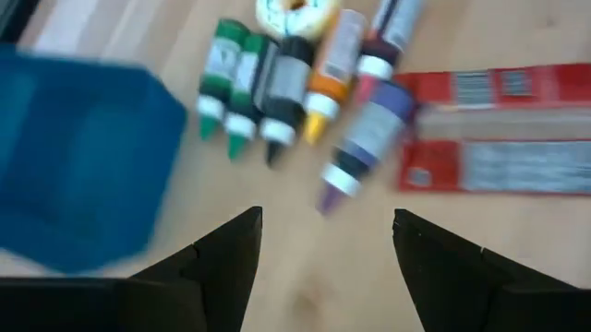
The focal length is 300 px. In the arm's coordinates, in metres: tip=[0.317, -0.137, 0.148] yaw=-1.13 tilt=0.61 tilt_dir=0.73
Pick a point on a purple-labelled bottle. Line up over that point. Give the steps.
Purple-labelled bottle: pixel (379, 125)
Spot straight below the gripper: (346, 231)
Gap right in the picture ≈ 0.030 m
Gap up in the picture ≈ 0.080 m
Picture right, in the arm's axes = (cos(yaw), sin(yaw)) = (cos(-1.13), sin(-1.13)) = (0.427, -0.904)
Picture up, in the arm's axes = (-sin(yaw), cos(yaw)) = (0.904, 0.427)
Move = gap right × picture right + gap up × picture up = 0.030 × (0.427, -0.904) + 0.080 × (0.904, 0.427) = (0.085, 0.007) m
New position = tip + move = (0.317, -0.137) + (0.085, 0.007) = (0.402, -0.130) m
Distance to move = √(0.085² + 0.007²) = 0.085 m
Lined up before the move (within 0.02 m)? 0.085 ≥ 0.02, so no
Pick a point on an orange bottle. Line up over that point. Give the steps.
Orange bottle: pixel (333, 73)
Spot straight below the gripper: (346, 231)
Gap right in the picture ≈ -0.003 m
Gap up in the picture ≈ 0.131 m
Picture right, in the arm's axes = (cos(yaw), sin(yaw)) = (cos(-1.13), sin(-1.13)) = (0.427, -0.904)
Picture up, in the arm's axes = (-sin(yaw), cos(yaw)) = (0.904, 0.427)
Move = gap right × picture right + gap up × picture up = -0.003 × (0.427, -0.904) + 0.131 × (0.904, 0.427) = (0.117, 0.059) m
New position = tip + move = (0.317, -0.137) + (0.117, 0.059) = (0.434, -0.078) m
Distance to move = √(0.117² + 0.059²) = 0.131 m
Lined up before the move (within 0.02 m)? 0.131 ≥ 0.02, so no
